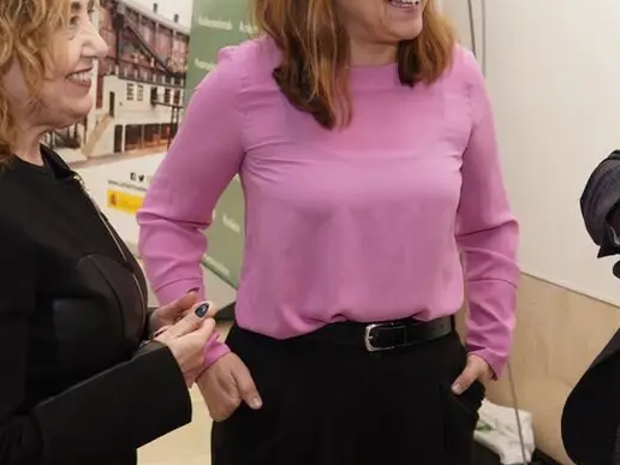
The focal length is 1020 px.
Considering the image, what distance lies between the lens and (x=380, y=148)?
1837mm

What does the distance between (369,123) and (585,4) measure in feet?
5.62

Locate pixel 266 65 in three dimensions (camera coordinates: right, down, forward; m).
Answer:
(-0.08, -0.31, 1.90)

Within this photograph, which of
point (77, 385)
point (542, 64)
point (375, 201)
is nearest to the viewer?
point (77, 385)

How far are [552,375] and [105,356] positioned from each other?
2404 millimetres

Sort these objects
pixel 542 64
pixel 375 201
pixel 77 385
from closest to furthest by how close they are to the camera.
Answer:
pixel 77 385 → pixel 375 201 → pixel 542 64

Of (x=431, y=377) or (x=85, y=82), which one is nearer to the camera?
(x=85, y=82)

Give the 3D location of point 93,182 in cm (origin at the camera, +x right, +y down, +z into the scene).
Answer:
(-118, -28, 577)

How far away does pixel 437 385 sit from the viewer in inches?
74.0

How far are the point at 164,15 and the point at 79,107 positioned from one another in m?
4.07

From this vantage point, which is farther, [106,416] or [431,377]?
[431,377]

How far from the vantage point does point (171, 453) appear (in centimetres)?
398

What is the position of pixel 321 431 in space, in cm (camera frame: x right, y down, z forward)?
(2, 34, 182)

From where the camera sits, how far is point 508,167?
378 cm

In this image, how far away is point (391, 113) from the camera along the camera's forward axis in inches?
73.8

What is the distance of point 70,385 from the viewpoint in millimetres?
1418

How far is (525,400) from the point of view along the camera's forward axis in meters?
3.73

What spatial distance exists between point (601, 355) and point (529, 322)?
2.26 m

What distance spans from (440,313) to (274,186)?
0.39 m

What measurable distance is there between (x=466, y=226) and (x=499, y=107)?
1.78m

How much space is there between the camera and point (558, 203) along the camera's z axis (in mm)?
3481

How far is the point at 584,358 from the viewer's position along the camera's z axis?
3374 millimetres
